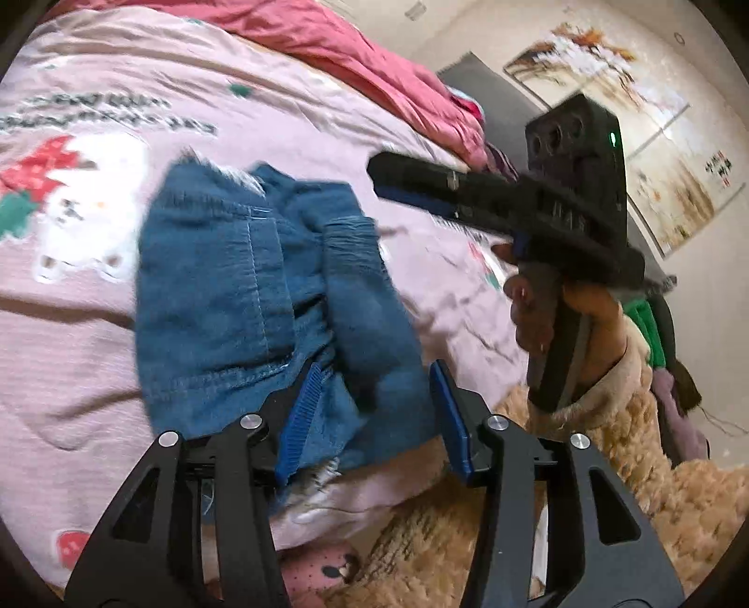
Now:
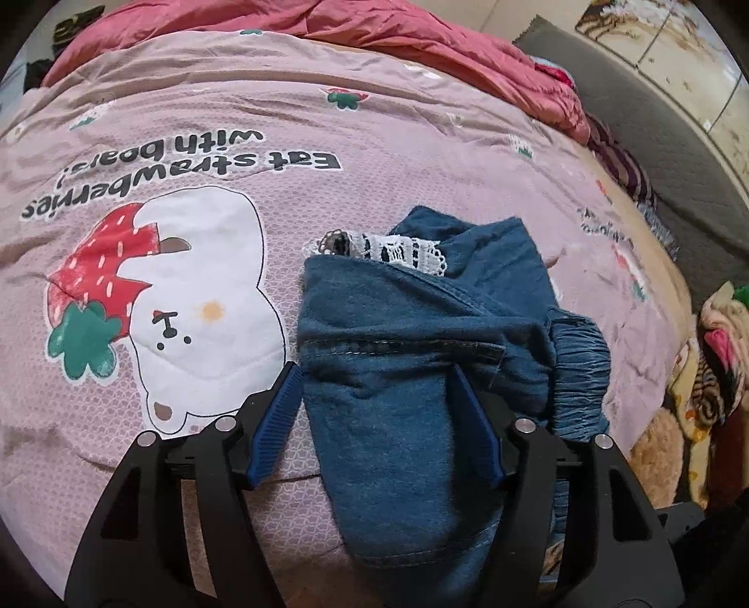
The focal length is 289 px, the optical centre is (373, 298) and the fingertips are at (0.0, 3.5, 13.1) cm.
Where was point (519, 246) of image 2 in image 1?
[338, 199]
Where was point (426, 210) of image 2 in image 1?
[265, 164]
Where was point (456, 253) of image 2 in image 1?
[276, 193]
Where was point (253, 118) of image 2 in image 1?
[168, 91]
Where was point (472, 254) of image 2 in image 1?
[290, 196]
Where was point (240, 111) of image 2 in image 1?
[161, 84]
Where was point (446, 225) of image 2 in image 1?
[279, 178]
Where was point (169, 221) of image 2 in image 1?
[89, 150]
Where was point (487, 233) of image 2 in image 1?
[309, 184]
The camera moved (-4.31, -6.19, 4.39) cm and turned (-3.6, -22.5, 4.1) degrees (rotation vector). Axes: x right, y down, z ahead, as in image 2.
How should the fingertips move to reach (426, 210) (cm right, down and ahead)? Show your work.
In image 1: (265, 164)
Lens distortion: too large to triangulate
Depth ~ 17.9 cm
Right of the camera ~ 3.5 cm
Down from the camera ~ -5.7 cm
From the fingertips = (right, down, depth) - fingertips = (3.5, -5.7, 17.9) - (0.0, 3.5, 13.1) = (3.5, -9.2, 4.8) cm
Between the fingers? no
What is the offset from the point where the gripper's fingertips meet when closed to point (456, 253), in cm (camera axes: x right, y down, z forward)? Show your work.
In image 1: (276, 193)
Lens distortion: too large to triangulate
Depth ~ 15.9 cm
Right of the camera ~ 4.7 cm
Down from the camera ~ -2.6 cm
From the fingertips = (right, down, depth) - fingertips = (4.7, -2.6, 15.9) - (0.0, 3.5, 13.1) = (4.7, -6.1, 2.8) cm
Between the fingers? no
